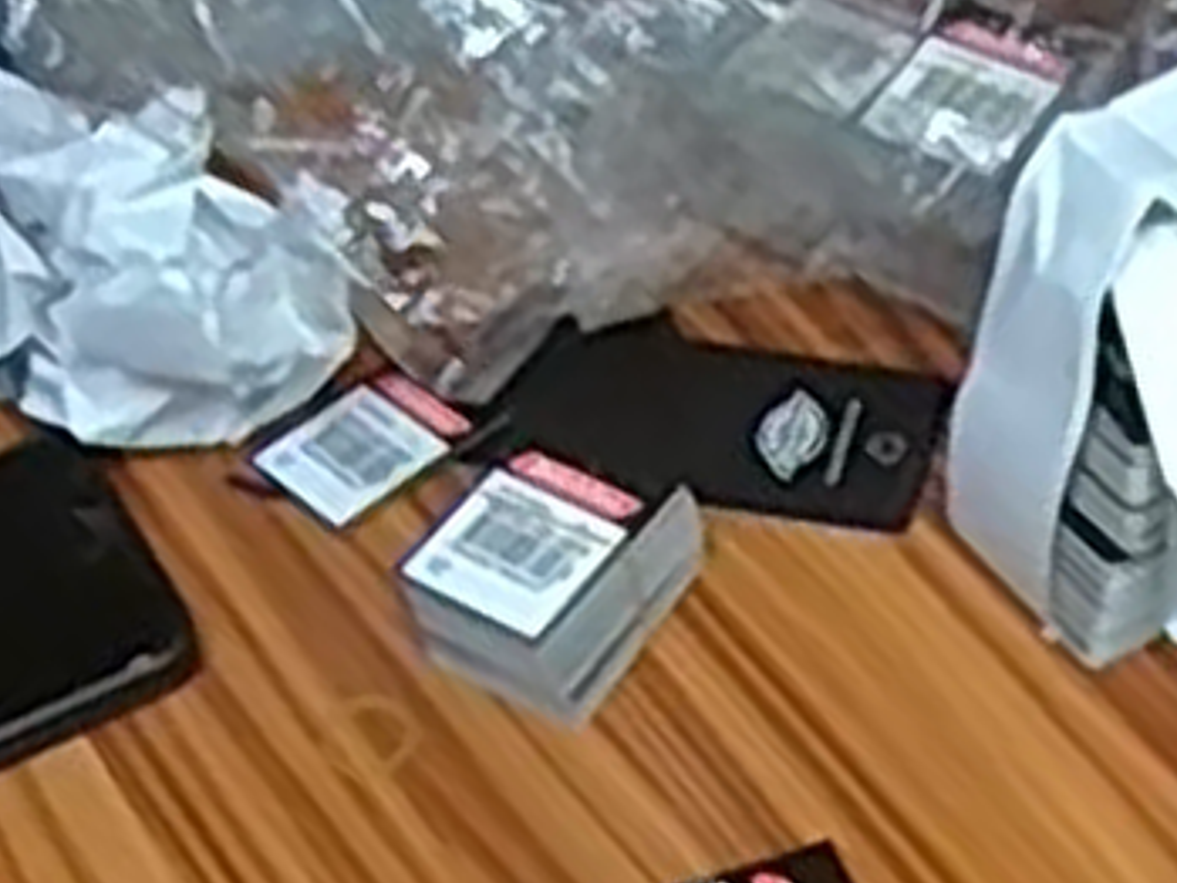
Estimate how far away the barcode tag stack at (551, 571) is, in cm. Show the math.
Edge pixels: (683, 494), (522, 707)
Actual size ~ 5.6 cm
Size in the image = sqrt((683 - 522)**2 + (707 - 494)**2) = 267 px
Focal length ~ 2520 px
Distance from the camera = focal length * actual size / size in the image = 2520 * 5.6 / 267 = 52.9 cm
